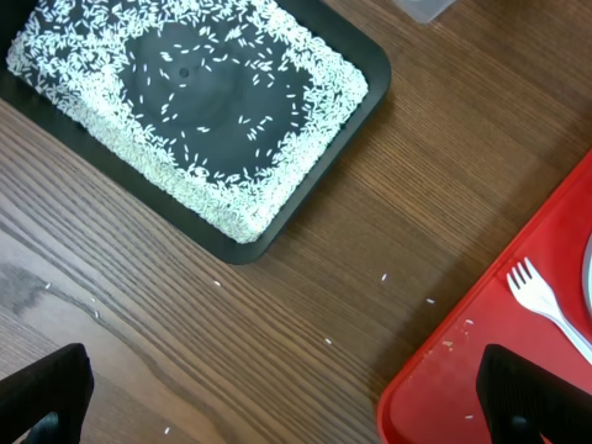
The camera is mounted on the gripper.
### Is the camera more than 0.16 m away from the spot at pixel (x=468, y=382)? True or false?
true

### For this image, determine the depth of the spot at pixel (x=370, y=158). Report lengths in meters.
0.321 m

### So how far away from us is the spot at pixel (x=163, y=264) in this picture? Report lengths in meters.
0.335 m

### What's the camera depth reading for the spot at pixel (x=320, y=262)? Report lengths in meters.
0.333 m

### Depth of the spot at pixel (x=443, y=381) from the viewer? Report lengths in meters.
0.343 m

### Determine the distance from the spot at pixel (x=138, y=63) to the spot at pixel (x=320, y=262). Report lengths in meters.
0.213 m

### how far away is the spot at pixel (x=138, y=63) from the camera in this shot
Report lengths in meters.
0.309 m

